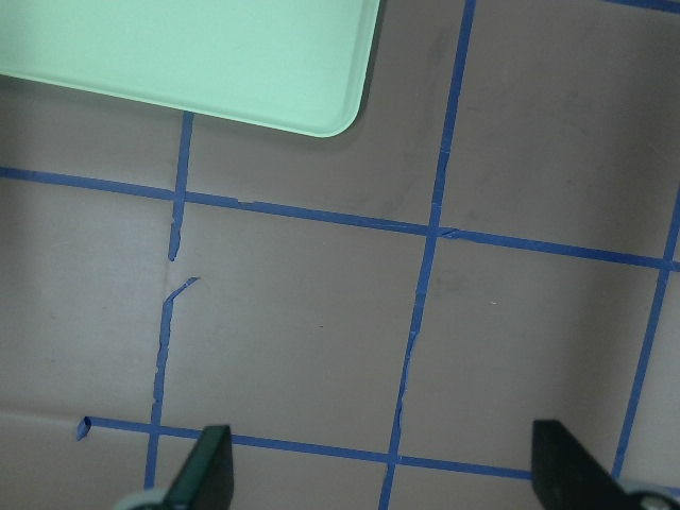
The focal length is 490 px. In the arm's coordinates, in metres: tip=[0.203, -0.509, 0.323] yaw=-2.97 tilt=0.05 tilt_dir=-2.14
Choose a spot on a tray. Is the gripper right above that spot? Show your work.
Tray: pixel (279, 64)
Going straight down, the gripper lands at: (347, 293)
Error right in the image ~ -0.057 m
Error up in the image ~ 0.215 m
Image right, in the arm's axes = (cos(yaw), sin(yaw)) = (cos(-2.97), sin(-2.97)) = (-0.985, -0.171)
Image up, in the arm's axes = (-sin(yaw), cos(yaw)) = (0.171, -0.985)
Move = error right * image right + error up * image up = -0.057 * (-0.985, -0.171) + 0.215 * (0.171, -0.985) = (0.093, -0.202) m
New position = tip + move = (0.203, -0.509) + (0.093, -0.202) = (0.296, -0.711) m
Length of the move = sqrt(0.093**2 + (-0.202)**2) = 0.222 m
Lined up (within 0.02 m)? 0.222 >= 0.02, so no
